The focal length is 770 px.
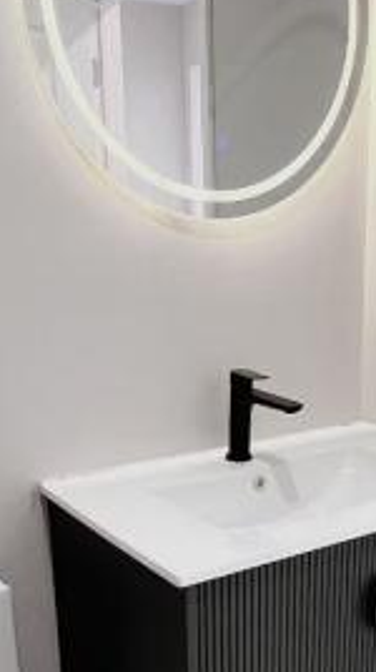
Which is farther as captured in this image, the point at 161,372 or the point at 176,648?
the point at 161,372

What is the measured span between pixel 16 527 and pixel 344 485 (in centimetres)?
61

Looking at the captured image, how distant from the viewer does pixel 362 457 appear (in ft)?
4.73

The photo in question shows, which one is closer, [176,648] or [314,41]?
[176,648]

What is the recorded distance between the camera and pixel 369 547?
1.07 metres

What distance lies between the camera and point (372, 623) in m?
1.09

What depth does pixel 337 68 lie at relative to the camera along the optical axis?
4.99ft

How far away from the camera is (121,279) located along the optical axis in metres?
1.30

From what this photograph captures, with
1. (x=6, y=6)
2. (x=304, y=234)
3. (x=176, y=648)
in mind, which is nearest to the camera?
(x=176, y=648)

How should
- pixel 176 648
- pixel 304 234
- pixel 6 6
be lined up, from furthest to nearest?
1. pixel 304 234
2. pixel 6 6
3. pixel 176 648

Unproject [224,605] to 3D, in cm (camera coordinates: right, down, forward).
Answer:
(5, 34, 93)

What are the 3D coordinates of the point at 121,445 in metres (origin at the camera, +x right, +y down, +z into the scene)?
(-0.12, 0.19, 1.32)

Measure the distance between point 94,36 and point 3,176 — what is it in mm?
264

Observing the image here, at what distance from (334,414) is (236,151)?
0.55 metres

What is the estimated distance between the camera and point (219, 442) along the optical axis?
143 centimetres

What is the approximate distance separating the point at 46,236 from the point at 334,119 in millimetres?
614

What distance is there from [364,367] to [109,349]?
587mm

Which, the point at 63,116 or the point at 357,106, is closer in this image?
the point at 63,116

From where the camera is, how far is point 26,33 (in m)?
1.21

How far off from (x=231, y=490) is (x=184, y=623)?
1.43 ft

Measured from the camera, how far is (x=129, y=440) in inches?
52.2

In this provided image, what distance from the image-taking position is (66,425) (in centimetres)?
126

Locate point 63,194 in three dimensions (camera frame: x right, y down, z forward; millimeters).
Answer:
(-192, -210, 1243)
